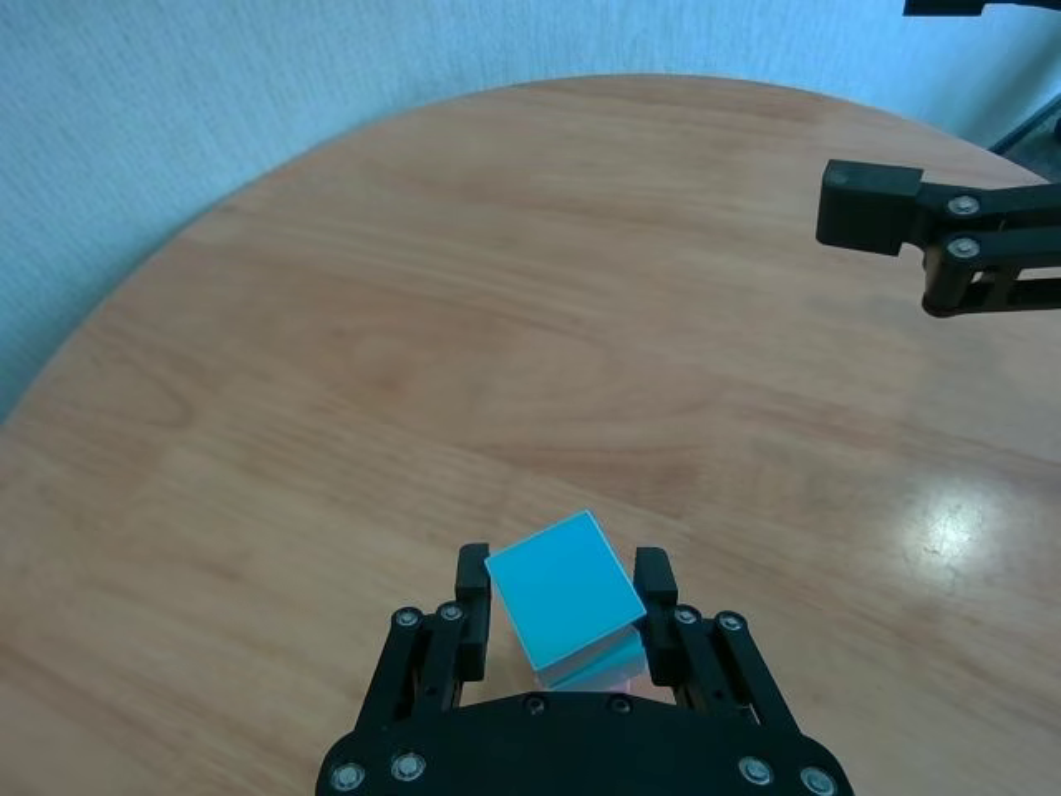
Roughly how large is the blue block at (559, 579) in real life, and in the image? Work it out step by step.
Physical span ≈ 3.2 cm
Edge pixels: (537, 535), (598, 656)
Apparent span = √((598 - 537)² + (656 - 535)²) = 136 px
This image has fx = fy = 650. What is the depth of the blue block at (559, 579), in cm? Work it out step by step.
Distance = focal length × physical span / apparent span = 650 × 3.2 / 136 = 15.3 cm
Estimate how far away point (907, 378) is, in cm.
28.6
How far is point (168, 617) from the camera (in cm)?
27.0
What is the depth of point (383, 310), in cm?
35.0
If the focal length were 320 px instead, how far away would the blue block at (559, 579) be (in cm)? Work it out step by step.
Distance = focal length × physical span / apparent span = 320 × 3.2 / 136 = 7.5 cm
